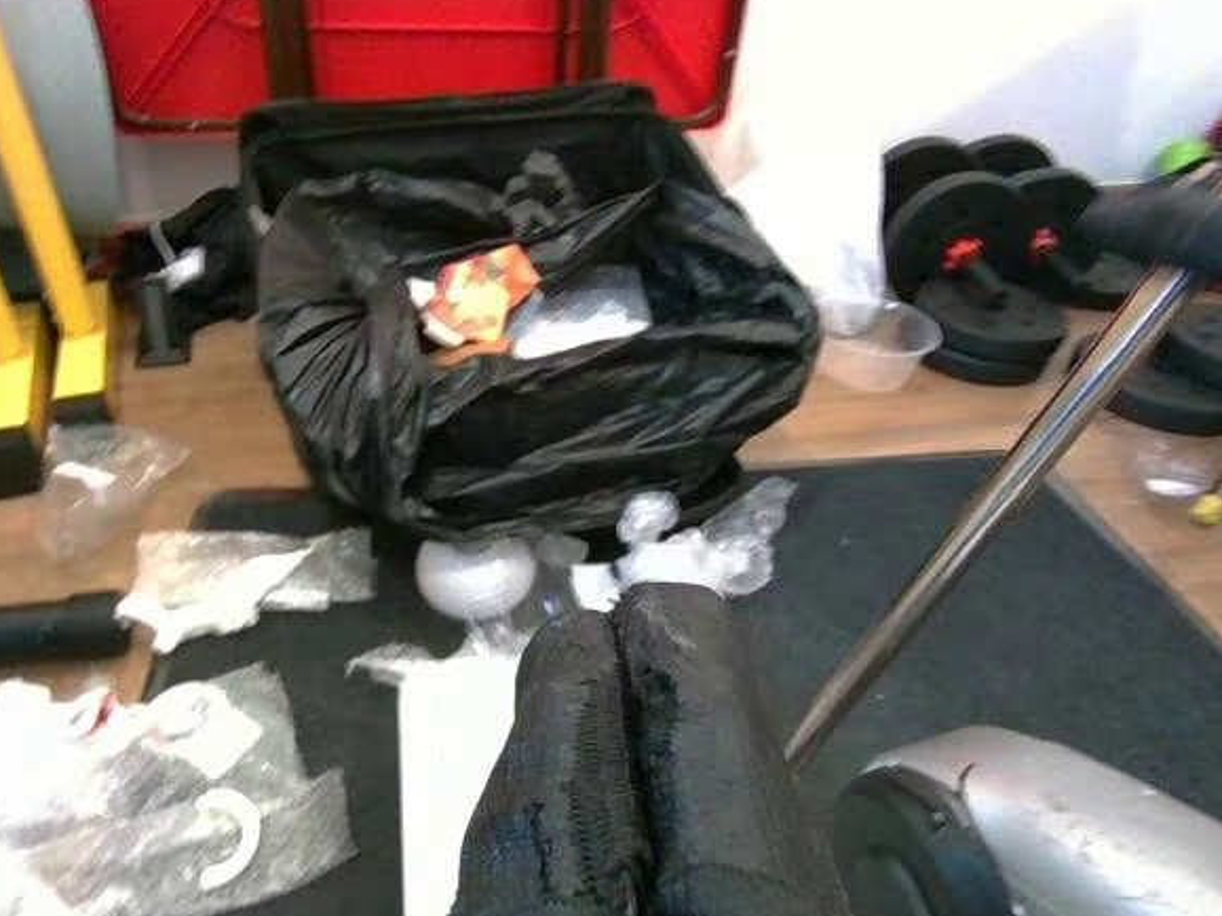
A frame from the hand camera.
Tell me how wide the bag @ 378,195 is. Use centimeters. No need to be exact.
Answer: 49 cm
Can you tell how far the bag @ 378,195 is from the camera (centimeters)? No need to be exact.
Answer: 89 cm
